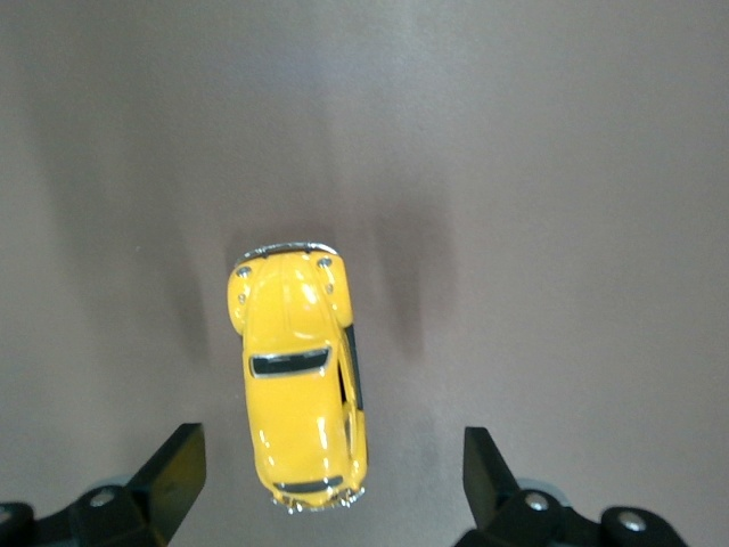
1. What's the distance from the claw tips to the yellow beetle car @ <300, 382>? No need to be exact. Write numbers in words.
Three centimetres
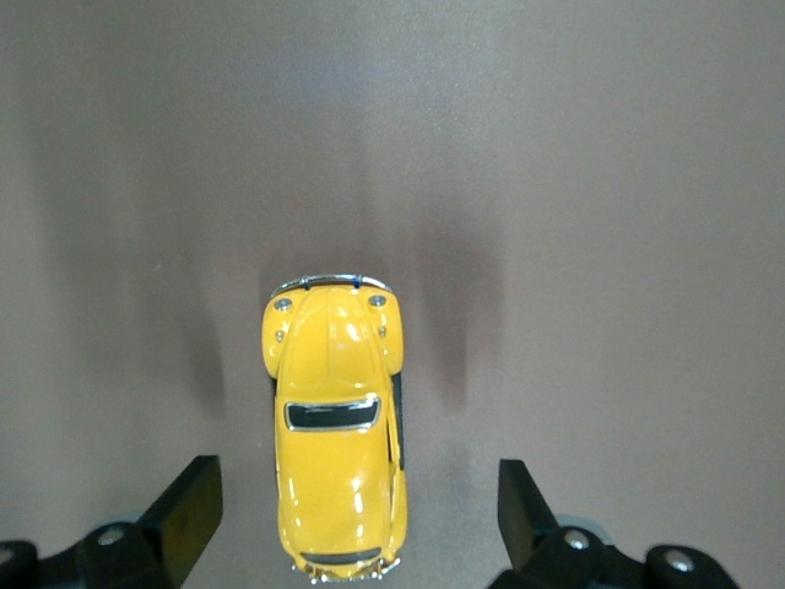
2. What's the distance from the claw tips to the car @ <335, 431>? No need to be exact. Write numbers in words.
Three centimetres
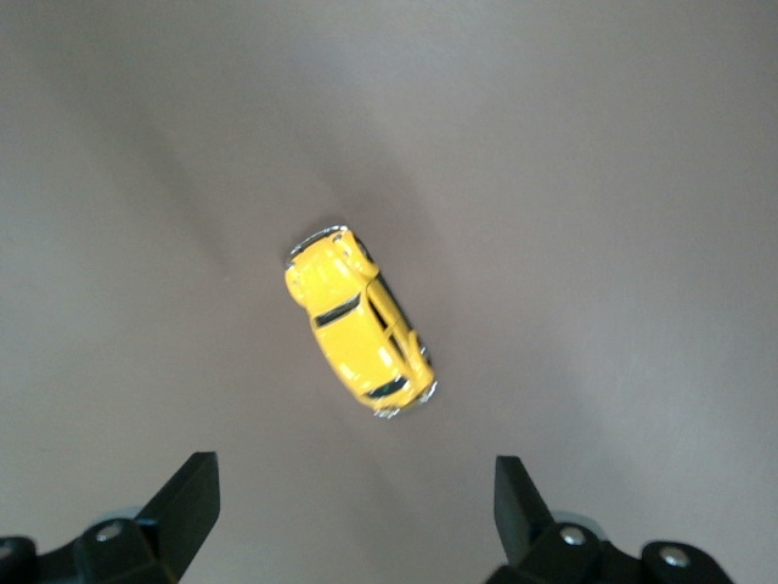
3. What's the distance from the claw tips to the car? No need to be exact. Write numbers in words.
Nine centimetres
